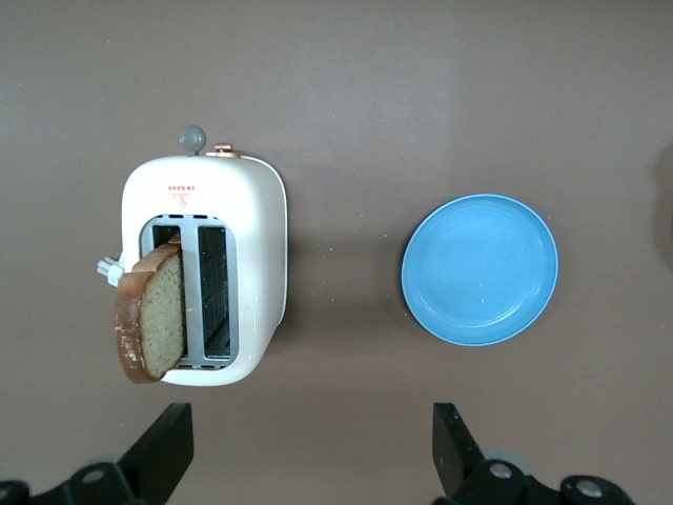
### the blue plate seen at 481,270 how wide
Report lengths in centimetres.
About 19.9 centimetres

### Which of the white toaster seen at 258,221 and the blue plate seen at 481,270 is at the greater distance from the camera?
The blue plate

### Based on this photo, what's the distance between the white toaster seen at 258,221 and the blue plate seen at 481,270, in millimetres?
About 308 millimetres

